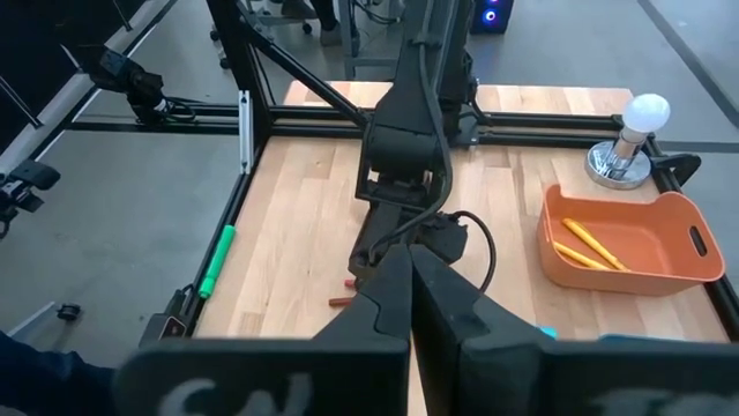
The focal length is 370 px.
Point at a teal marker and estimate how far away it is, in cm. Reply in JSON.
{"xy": [229, 230], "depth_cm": 59.9}
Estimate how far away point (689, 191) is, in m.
1.622
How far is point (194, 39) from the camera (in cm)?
255.3
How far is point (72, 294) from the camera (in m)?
1.450
